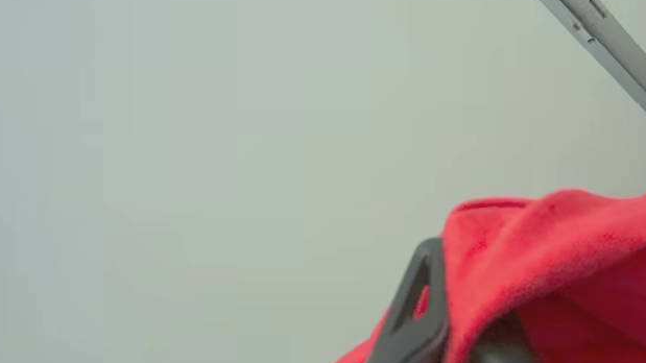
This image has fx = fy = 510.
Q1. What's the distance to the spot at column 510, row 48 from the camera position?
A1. 0.616 metres.

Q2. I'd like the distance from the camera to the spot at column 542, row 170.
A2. 0.596 metres.

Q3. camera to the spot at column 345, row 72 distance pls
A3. 0.539 metres.

